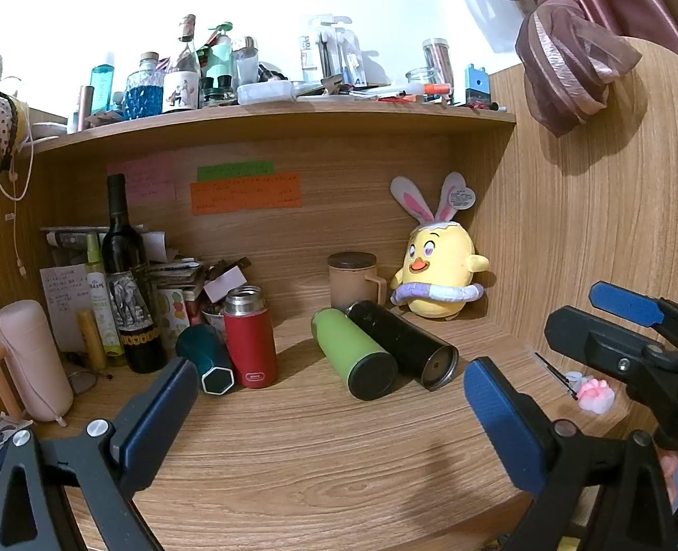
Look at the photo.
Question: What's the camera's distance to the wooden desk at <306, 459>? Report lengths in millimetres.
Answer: 280 mm

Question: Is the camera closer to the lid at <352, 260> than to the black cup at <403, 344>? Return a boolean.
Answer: False

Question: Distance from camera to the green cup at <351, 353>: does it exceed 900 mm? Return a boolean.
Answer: False

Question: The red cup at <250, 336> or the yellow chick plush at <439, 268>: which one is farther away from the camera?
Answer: The yellow chick plush

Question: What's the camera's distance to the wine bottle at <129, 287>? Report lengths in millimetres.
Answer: 374 mm

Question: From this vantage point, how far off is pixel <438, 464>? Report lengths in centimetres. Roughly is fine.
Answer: 26 cm

